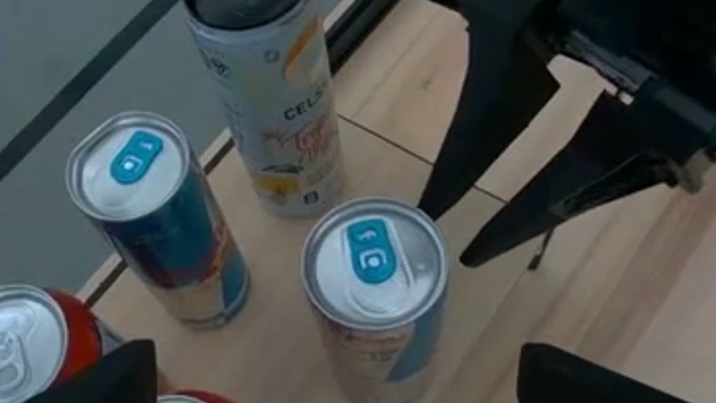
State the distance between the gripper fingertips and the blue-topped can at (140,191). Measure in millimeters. 167 mm
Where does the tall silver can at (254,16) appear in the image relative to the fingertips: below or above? Above
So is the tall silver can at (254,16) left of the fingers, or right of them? Left
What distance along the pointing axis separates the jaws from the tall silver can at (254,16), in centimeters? 18 cm
